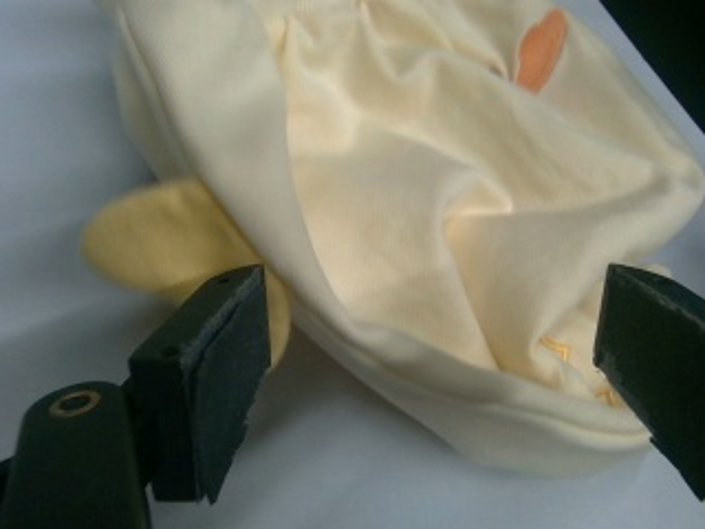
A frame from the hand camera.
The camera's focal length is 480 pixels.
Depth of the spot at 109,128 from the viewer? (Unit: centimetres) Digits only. 15.4
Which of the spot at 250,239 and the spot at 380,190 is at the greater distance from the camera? spot at 380,190
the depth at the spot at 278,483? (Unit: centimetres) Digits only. 13.3
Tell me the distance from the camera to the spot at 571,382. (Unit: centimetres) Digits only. 16.4
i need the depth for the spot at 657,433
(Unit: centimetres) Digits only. 7.8
